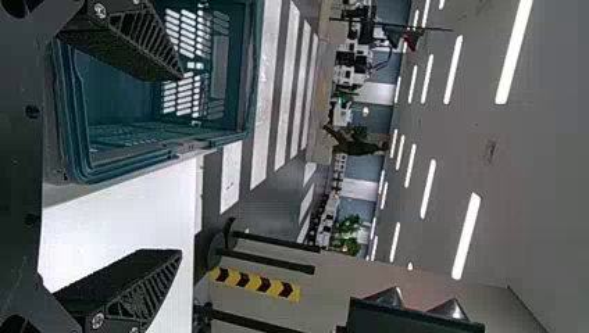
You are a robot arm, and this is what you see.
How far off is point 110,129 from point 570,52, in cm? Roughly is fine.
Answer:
Approx. 348 cm
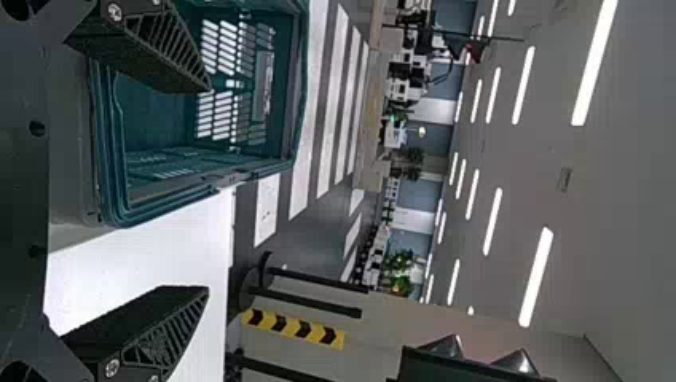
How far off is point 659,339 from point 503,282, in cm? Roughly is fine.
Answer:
Approx. 306 cm
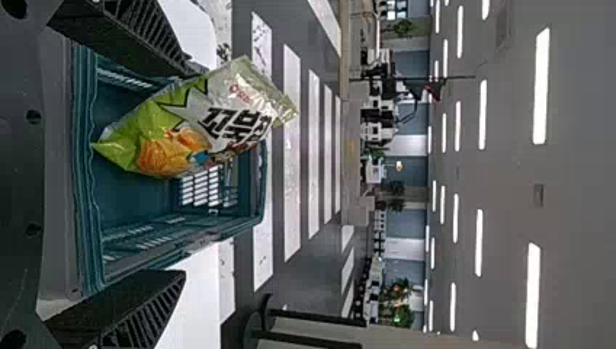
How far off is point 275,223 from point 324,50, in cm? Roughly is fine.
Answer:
Approx. 307 cm
